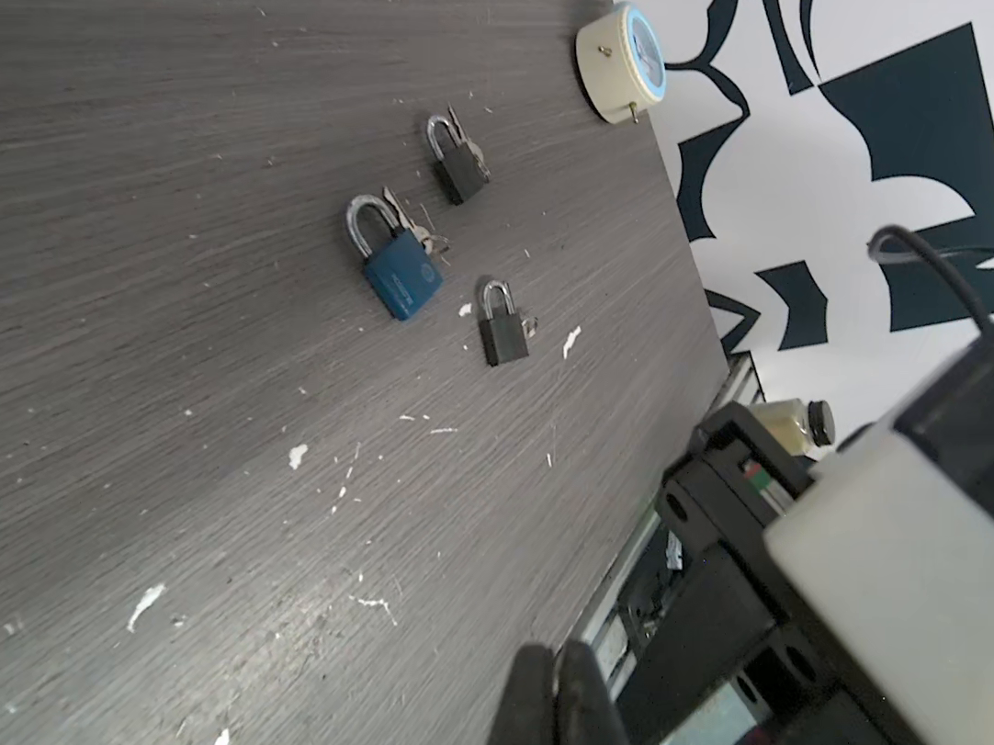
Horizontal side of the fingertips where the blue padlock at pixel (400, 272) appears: left
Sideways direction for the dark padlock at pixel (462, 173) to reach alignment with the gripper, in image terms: right.
